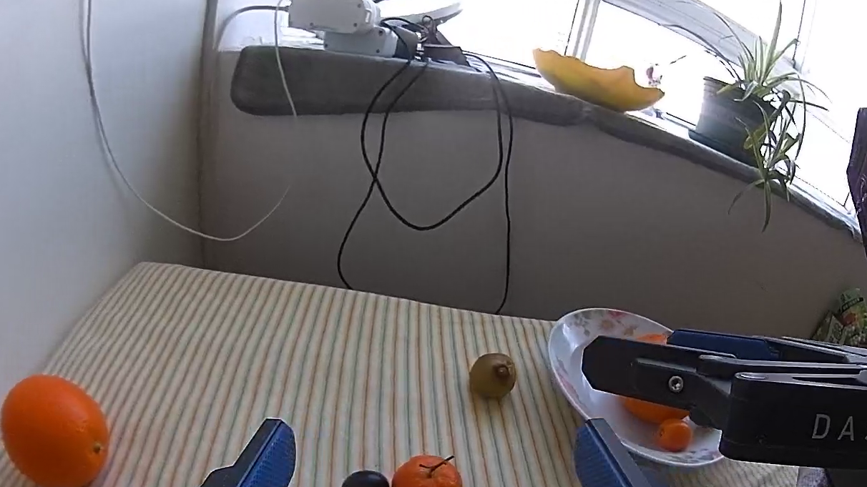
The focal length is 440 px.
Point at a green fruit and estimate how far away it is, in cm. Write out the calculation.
Pixel: (493, 372)
Opposite edges: (469, 376), (516, 376)
Size in the image = 516 − 469 = 47 px
True size ≈ 3.3 cm
Depth = focal length × true size / size in the image = 440 × 3.3 / 47 = 30.9 cm
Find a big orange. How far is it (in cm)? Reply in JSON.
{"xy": [76, 427], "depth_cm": 16.5}
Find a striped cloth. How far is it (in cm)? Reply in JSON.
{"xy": [187, 356], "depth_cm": 27.9}
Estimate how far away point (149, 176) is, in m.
0.369
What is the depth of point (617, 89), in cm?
45.7
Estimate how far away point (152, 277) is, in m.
0.336
